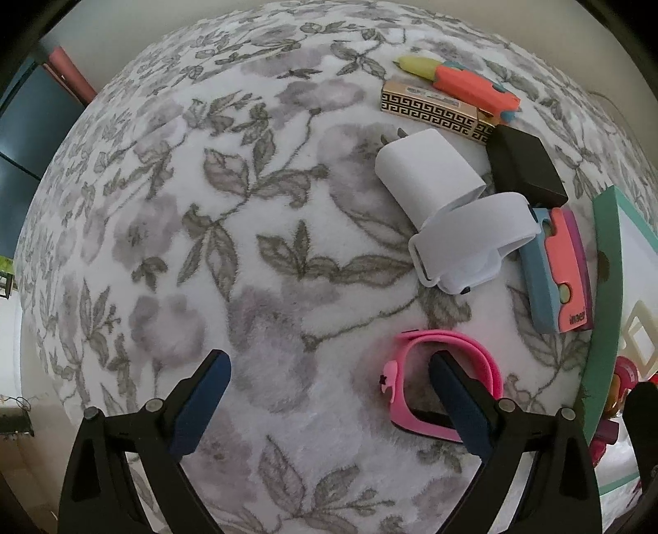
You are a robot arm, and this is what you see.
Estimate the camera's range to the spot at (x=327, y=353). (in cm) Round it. 12 cm
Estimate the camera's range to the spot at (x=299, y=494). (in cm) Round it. 10 cm
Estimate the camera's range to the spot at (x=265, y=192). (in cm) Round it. 14 cm
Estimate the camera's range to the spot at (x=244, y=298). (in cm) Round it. 12 cm
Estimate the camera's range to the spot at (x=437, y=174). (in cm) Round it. 10 cm
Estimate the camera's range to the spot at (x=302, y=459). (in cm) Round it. 11 cm
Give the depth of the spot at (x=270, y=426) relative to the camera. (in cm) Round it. 11 cm
